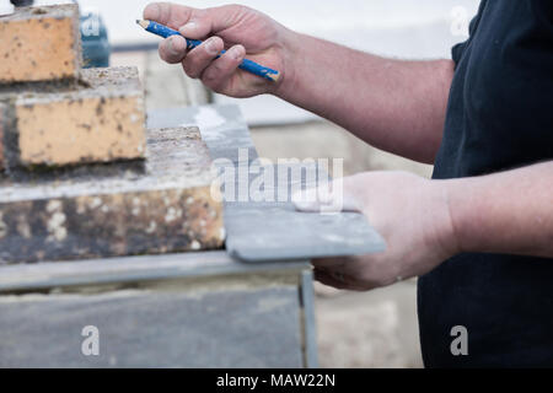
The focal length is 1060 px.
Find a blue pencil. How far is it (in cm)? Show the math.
Pixel: (196, 43)
Opposite edges: (137, 21), (278, 77)
Size in pixels = √((278 − 137)² + (77 − 21)²) = 152 px
Real size ≈ 16.5 cm
Distance from the camera = focal length × real size ÷ size in pixels = 1060 × 16.5 ÷ 152 = 115.1 cm
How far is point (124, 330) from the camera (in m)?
0.728
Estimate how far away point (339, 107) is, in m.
1.201
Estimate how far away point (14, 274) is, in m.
0.730
